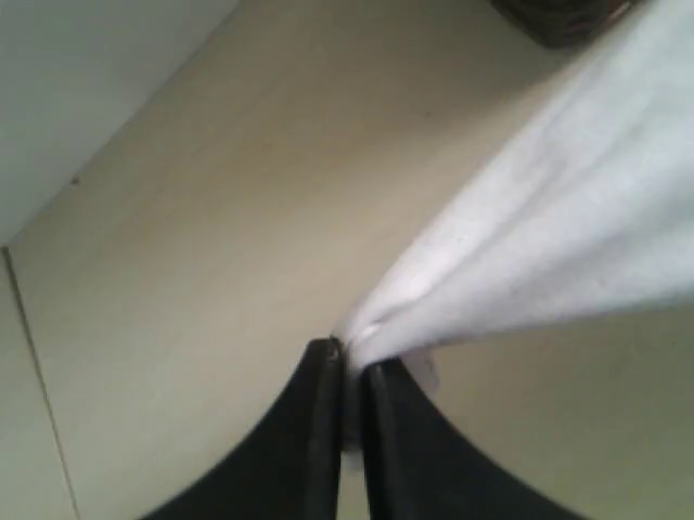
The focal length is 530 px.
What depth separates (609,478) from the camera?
0.935 ft

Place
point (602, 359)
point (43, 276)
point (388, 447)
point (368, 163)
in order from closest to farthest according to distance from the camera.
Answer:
point (388, 447) < point (602, 359) < point (368, 163) < point (43, 276)

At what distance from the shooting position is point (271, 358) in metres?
0.398

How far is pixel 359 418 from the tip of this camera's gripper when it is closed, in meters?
0.022

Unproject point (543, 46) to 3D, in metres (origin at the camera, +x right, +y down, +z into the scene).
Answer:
(0.131, -0.126, 0.356)

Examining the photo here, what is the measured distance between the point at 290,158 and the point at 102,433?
28.0 centimetres

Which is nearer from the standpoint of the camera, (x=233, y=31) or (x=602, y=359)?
(x=602, y=359)

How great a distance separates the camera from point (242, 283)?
42.8 centimetres

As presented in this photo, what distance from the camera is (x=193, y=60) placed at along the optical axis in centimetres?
51.5

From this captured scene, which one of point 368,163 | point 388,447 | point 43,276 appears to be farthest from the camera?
point 43,276

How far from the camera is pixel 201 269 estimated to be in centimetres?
45.0

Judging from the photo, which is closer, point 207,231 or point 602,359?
point 602,359

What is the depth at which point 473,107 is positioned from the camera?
1.227 ft

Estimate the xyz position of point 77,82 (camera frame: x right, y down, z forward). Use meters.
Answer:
(-0.236, -0.136, 0.477)

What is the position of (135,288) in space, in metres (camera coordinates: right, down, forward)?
(-0.187, 0.047, 0.478)

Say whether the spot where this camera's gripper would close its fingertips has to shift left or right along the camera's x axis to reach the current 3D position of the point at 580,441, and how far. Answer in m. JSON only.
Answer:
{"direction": "right", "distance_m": 0.127}

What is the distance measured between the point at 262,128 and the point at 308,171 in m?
0.066

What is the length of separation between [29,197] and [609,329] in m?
0.539

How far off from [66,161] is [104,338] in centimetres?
18.8

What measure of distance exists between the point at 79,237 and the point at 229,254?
187 millimetres

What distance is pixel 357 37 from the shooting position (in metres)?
0.433

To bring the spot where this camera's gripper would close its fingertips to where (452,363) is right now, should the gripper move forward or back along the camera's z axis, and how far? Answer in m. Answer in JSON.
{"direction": "forward", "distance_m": 0.216}

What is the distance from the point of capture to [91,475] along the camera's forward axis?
0.447 meters

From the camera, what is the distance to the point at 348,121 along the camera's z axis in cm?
41.8

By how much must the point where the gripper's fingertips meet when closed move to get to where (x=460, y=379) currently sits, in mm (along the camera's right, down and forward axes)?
(70, 57, 211)

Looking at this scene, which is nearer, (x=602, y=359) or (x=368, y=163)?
(x=602, y=359)

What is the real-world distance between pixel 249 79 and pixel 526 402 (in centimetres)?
34.4
